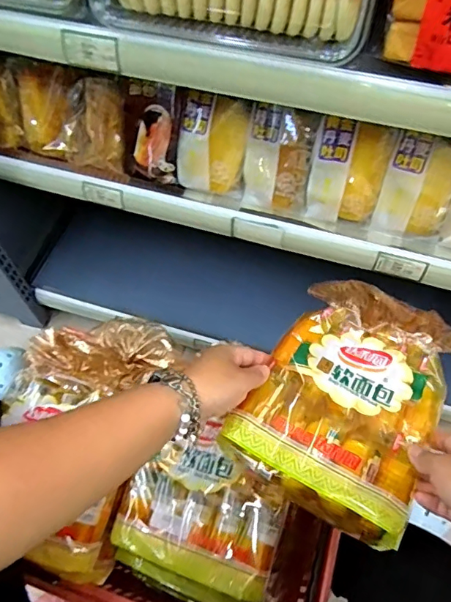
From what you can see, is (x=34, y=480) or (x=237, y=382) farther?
(x=237, y=382)

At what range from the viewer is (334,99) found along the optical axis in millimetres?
534

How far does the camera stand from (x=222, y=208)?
2.151 feet

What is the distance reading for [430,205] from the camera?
563mm

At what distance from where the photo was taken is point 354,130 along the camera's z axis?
0.556 metres

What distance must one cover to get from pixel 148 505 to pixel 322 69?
502 millimetres

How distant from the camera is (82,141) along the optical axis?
668 millimetres

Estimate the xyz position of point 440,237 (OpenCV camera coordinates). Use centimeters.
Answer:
(27.0, -8.0, 60.1)

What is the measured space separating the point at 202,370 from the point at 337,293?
206 mm

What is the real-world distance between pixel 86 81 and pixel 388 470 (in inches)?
22.77

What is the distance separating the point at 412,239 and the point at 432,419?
24.2 cm

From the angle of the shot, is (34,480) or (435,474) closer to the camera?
(34,480)

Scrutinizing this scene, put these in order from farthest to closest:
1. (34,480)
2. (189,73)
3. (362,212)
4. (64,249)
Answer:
(64,249) → (362,212) → (189,73) → (34,480)

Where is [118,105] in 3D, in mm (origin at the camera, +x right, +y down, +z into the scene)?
(-138, -251, 615)

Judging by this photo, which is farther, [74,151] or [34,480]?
[74,151]

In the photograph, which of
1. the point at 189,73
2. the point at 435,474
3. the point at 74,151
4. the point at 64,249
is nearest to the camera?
the point at 435,474

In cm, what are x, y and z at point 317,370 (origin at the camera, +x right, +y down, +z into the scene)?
(9.4, 7.1, 48.8)

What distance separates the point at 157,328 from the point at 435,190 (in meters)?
0.408

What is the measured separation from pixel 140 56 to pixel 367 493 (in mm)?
488

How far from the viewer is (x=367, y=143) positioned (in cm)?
55.8

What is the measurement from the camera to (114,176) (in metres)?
0.699

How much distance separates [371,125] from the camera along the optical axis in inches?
21.64

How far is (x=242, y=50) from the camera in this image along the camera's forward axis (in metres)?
0.457
